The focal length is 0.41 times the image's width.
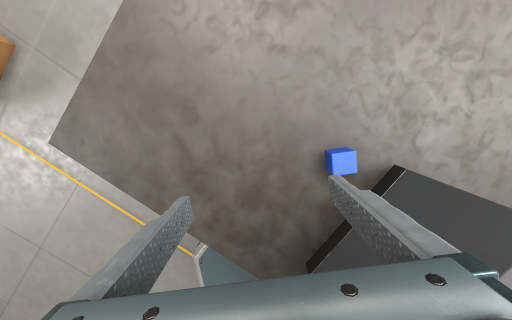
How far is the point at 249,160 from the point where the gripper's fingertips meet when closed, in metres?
0.173

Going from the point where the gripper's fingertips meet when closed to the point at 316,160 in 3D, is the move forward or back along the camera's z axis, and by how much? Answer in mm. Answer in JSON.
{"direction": "forward", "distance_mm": 167}

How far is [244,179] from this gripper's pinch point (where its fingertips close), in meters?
0.178

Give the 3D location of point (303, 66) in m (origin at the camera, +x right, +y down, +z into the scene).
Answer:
(0.074, -0.146, 0.342)

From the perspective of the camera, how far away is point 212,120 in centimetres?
36.1

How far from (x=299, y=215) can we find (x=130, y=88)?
1.163 feet

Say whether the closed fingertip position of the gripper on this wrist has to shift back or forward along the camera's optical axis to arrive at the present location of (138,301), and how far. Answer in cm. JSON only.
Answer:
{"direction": "back", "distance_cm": 13.4}

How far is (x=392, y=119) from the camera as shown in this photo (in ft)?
1.169

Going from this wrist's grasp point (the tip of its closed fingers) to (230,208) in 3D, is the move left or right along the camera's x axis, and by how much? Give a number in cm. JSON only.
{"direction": "left", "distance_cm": 4.9}

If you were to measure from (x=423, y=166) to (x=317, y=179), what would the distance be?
17.9 cm

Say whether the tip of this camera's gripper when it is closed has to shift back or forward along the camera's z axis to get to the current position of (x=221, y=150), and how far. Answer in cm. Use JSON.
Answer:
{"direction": "forward", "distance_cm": 16.6}

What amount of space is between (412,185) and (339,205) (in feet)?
0.664

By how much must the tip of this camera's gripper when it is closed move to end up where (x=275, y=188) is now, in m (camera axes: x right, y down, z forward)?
(0.031, 0.014, 0.179)

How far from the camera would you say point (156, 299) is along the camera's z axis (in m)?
0.071

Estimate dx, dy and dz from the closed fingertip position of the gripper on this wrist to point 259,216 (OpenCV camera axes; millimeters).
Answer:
(3, 66, 190)

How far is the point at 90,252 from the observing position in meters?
1.314

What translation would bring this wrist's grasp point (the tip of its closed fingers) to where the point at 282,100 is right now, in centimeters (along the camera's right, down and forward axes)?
(3.9, -13.1, 14.8)

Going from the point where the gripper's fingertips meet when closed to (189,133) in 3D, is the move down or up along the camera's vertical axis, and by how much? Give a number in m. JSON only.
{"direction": "up", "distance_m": 0.080}

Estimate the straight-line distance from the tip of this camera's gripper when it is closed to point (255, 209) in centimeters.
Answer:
19.5

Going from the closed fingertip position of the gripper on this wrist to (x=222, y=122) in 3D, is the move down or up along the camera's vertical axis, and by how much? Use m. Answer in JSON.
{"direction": "up", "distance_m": 0.097}
